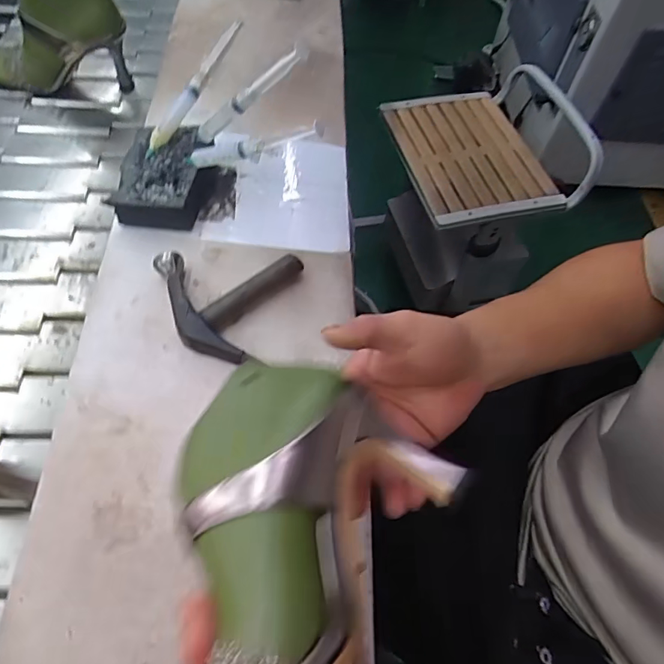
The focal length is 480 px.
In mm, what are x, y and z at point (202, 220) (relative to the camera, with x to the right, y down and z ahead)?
(-140, -120, 516)

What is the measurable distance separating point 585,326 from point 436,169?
0.689 m

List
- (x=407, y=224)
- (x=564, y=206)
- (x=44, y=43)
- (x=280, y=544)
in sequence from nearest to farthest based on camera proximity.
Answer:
(x=280, y=544) < (x=44, y=43) < (x=564, y=206) < (x=407, y=224)

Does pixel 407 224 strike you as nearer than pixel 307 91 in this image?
No

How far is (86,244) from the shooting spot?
0.560 metres

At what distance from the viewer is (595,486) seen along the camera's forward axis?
0.362 m

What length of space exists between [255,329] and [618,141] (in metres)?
1.442

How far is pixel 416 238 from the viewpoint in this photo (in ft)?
4.189

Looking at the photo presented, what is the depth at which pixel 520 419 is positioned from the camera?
54.5cm

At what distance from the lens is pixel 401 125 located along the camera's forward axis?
1.077 metres

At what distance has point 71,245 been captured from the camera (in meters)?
0.559

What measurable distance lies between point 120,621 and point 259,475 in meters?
0.187

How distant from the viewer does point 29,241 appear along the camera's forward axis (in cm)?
55.7

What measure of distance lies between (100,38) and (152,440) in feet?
1.887

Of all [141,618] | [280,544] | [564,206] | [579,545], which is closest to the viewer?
[280,544]

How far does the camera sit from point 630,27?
117.6 cm

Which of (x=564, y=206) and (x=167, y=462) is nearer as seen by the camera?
(x=167, y=462)

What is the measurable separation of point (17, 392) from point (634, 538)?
527mm

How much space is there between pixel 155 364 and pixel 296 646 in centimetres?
29.6

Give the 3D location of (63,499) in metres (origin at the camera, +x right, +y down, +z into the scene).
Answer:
(-0.202, 0.126, 0.361)

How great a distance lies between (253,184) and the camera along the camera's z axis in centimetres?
54.8

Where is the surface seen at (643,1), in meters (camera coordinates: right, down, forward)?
(0.742, -0.787, 1.142)

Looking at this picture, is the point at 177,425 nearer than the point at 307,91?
Yes
